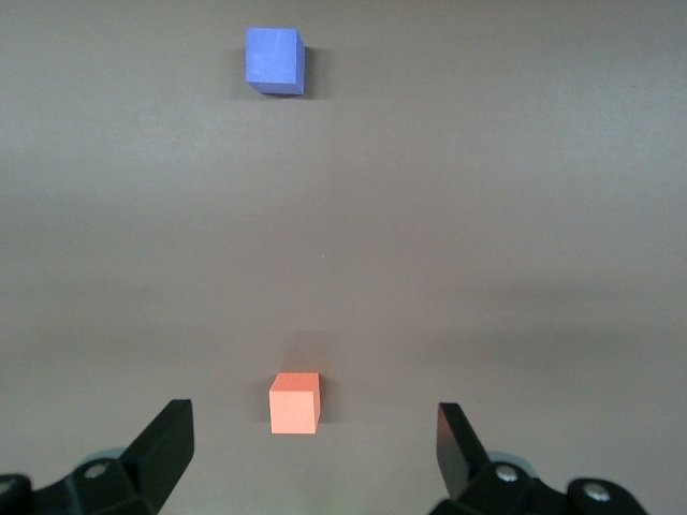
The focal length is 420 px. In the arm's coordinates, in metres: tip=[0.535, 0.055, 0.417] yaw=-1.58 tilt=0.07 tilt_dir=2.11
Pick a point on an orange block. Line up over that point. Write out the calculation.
Orange block: at (294, 392)
Where the gripper would land: (353, 256)
Gap right in the image: about -0.079 m
Gap up in the image: about -0.177 m
Image right, in the arm's axes = (cos(yaw), sin(yaw)) = (cos(-1.58), sin(-1.58)) = (-0.009, -1.000)
Image up, in the arm's axes = (-sin(yaw), cos(yaw)) = (1.000, -0.009)
Move = gap right * image right + gap up * image up = -0.079 * (-0.009, -1.000) + (-0.177) * (1.000, -0.009) = (-0.176, 0.081) m
Target = tip + move = (0.535, 0.055) + (-0.176, 0.081) = (0.359, 0.136) m
Length of the move = sqrt((-0.176)^2 + 0.081^2) = 0.194 m
Lined up already (within 0.02 m)? 0.194 >= 0.02, so no
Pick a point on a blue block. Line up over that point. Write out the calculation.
Blue block: at (275, 50)
Where the gripper would land: (353, 256)
Gap right in the image: about -0.086 m
Gap up in the image: about 0.252 m
Image right, in the arm's axes = (cos(yaw), sin(yaw)) = (cos(-1.58), sin(-1.58)) = (-0.009, -1.000)
Image up, in the arm's axes = (-sin(yaw), cos(yaw)) = (1.000, -0.009)
Move = gap right * image right + gap up * image up = -0.086 * (-0.009, -1.000) + 0.252 * (1.000, -0.009) = (0.253, 0.084) m
Target = tip + move = (0.535, 0.055) + (0.253, 0.084) = (0.788, 0.139) m
Length of the move = sqrt(0.253^2 + 0.084^2) = 0.267 m
Lined up already (within 0.02 m)? 0.267 >= 0.02, so no
